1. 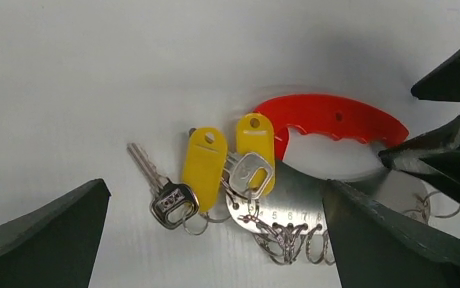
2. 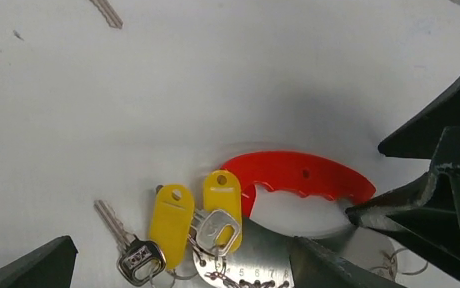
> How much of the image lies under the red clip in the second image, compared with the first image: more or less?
less
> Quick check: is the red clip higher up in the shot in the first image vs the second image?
yes
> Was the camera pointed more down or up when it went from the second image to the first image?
down
